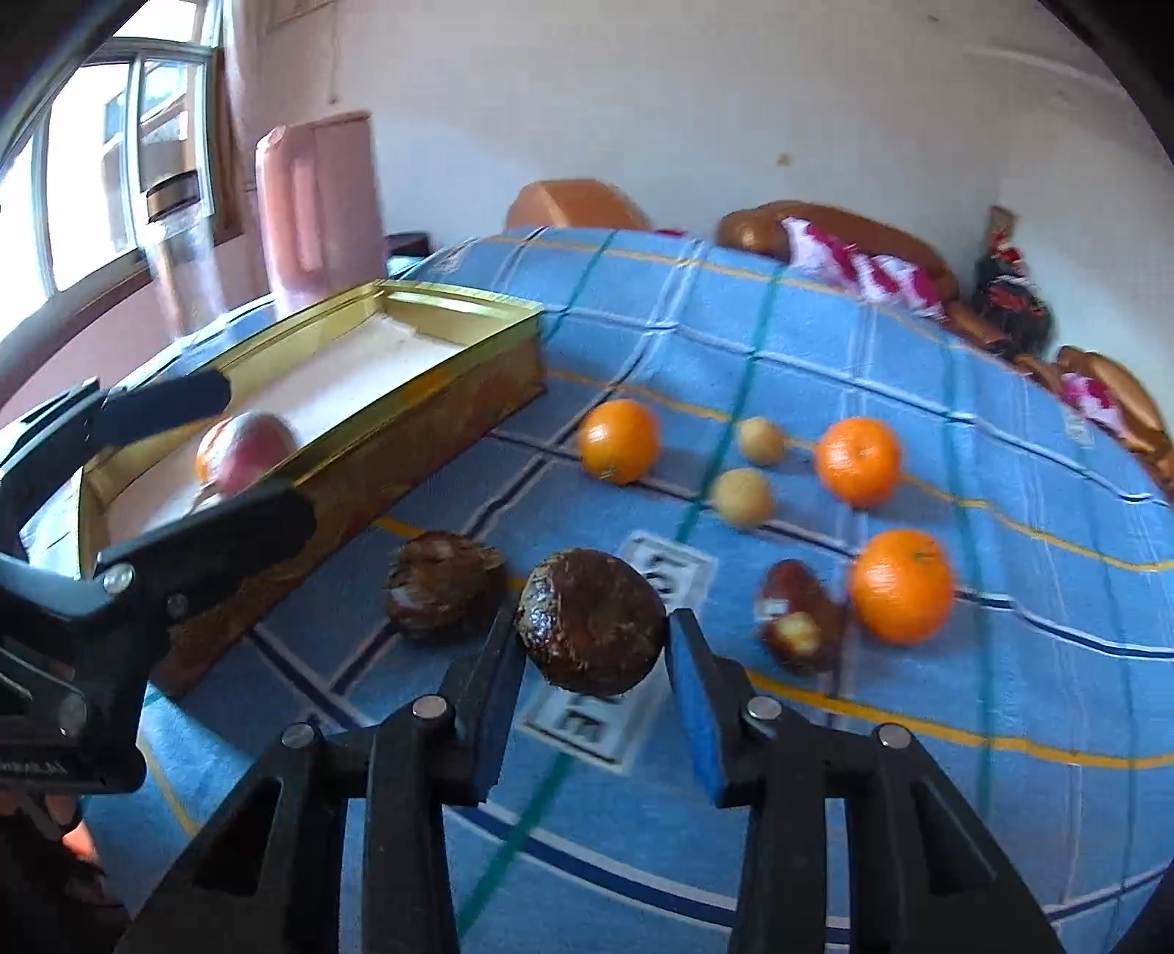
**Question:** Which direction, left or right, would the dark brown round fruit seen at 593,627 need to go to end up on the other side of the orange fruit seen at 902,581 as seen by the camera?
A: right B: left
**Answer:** A: right

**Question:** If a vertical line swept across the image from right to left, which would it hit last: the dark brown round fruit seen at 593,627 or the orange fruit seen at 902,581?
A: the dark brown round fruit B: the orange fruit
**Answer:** A: the dark brown round fruit

